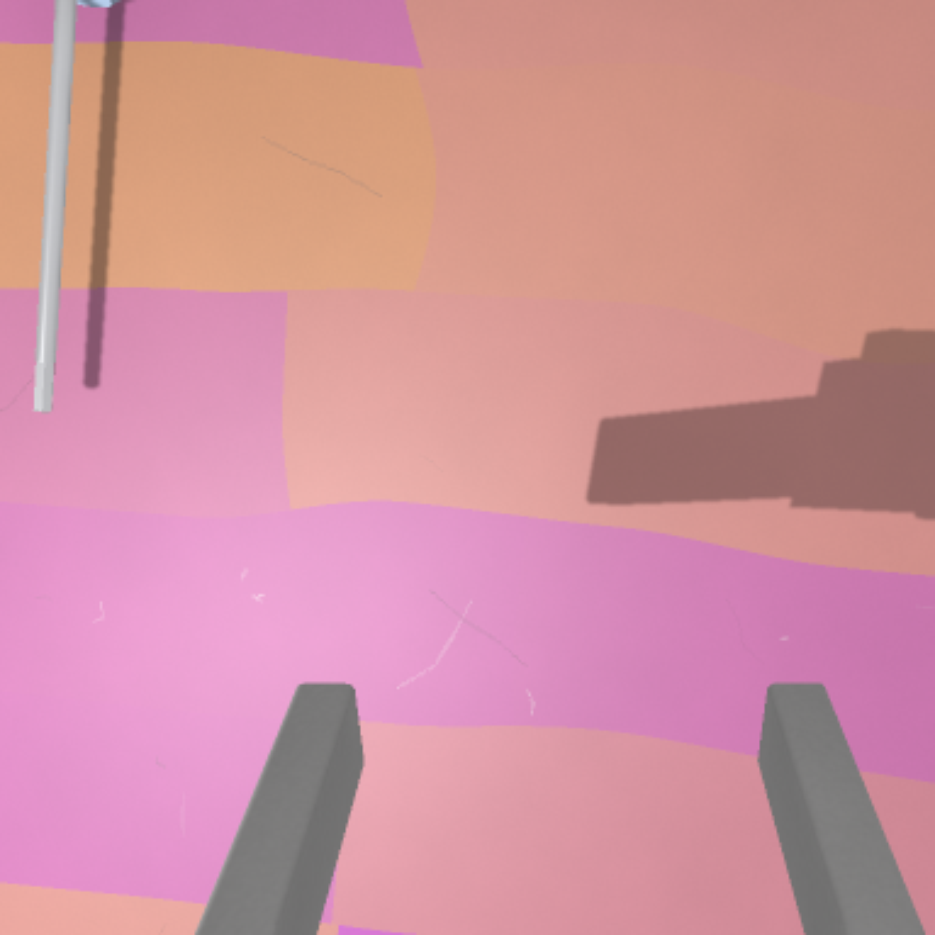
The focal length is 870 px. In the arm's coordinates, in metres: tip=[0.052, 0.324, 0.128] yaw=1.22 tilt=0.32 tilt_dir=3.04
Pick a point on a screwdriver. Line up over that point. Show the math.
Screwdriver: at (54, 196)
Going straight down, the gripper lands at: (587, 583)
Gap right in the picture ≈ -0.103 m
Gap up in the picture ≈ 0.078 m
Picture right, in the arm's axes = (cos(yaw), sin(yaw)) = (cos(1.22), sin(1.22)) = (0.344, 0.939)
Picture up, in the arm's axes = (-sin(yaw), cos(yaw)) = (-0.939, 0.344)
Move = gap right × picture right + gap up × picture up = -0.103 × (0.344, 0.939) + 0.078 × (-0.939, 0.344) = (-0.109, -0.070) m
Goal = tip + move = (0.052, 0.324) + (-0.109, -0.070) = (-0.057, 0.254) m
Distance to move = √((-0.109)² + (-0.070)²) = 0.130 m
Lined up already (within 0.02 m)? 0.130 ≥ 0.02, so no
